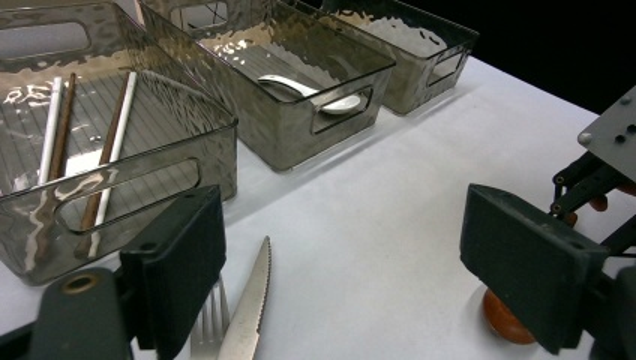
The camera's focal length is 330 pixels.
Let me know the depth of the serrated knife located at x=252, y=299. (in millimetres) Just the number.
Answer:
211
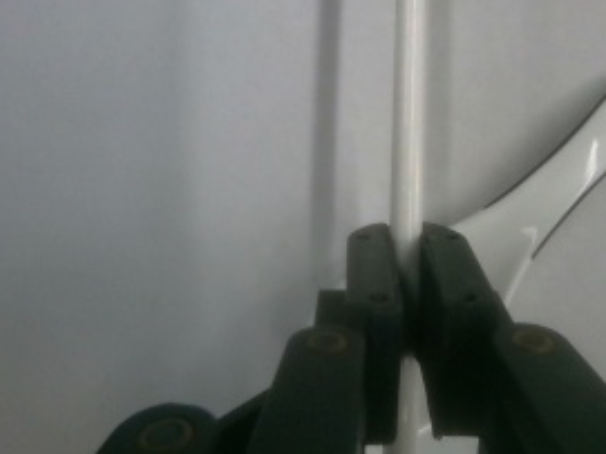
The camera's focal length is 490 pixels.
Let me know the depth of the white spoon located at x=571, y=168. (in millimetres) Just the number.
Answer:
126
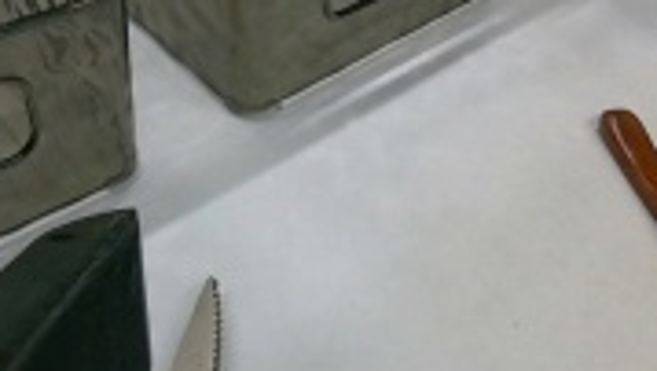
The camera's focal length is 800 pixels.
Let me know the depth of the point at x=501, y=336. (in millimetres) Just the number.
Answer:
247
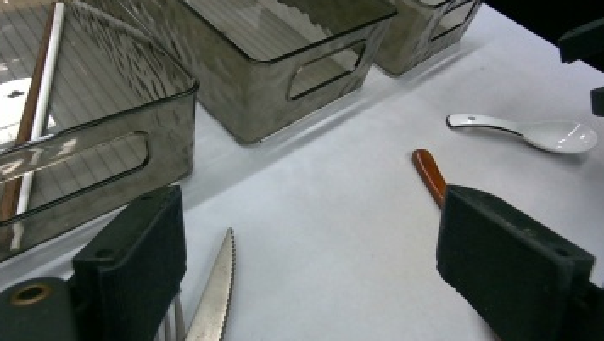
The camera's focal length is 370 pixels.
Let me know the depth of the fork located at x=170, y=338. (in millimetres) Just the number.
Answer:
183
